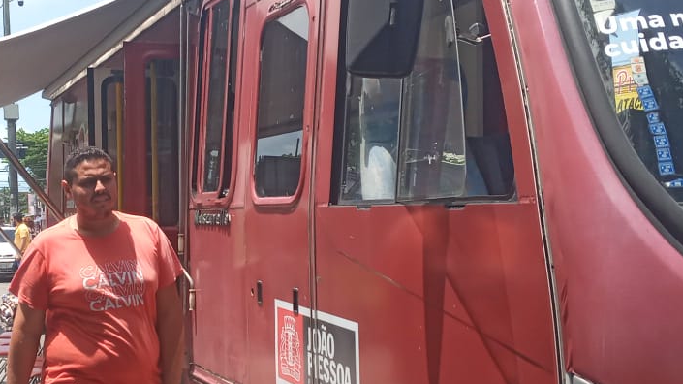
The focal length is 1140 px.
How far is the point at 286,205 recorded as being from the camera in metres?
4.54

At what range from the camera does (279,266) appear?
15.2ft

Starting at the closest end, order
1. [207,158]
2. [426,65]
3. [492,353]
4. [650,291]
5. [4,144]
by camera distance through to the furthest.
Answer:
1. [650,291]
2. [492,353]
3. [426,65]
4. [207,158]
5. [4,144]

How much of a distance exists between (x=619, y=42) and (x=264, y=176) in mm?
2178

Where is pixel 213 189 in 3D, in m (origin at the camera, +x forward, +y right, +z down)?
(5.56, -0.62, -0.01)

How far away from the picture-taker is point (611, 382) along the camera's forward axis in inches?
102

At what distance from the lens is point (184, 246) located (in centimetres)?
608

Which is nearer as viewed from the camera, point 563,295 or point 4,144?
point 563,295

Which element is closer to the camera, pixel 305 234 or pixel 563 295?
pixel 563 295

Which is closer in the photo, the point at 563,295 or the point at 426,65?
the point at 563,295

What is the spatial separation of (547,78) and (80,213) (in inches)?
83.4

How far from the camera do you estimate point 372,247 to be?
3759mm

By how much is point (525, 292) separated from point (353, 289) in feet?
3.61

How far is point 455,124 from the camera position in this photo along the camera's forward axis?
11.1 ft

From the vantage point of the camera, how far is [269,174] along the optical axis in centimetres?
479

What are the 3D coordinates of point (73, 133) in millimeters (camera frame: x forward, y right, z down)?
(9526, -2267, -502)

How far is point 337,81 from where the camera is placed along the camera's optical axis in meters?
4.16

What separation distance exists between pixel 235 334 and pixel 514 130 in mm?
2512

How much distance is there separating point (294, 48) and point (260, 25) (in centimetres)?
45

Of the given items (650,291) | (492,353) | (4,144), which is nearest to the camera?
(650,291)

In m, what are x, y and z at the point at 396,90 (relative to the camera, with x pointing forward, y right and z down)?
(3.75, 0.17, -0.32)

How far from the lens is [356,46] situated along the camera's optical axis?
3148mm

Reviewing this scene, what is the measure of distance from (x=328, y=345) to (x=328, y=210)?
1.59 ft
